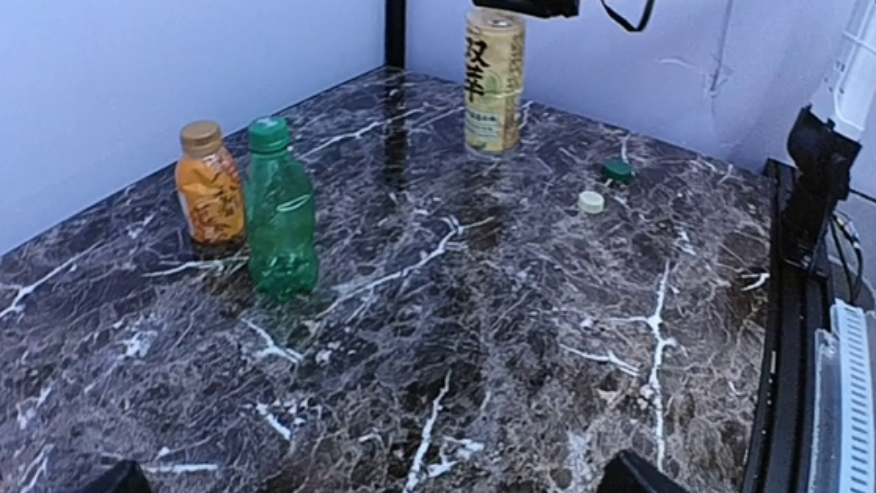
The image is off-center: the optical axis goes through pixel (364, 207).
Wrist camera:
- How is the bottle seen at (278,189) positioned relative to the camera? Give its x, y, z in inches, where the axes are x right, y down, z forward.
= (-2.6, -0.5, 16.0)
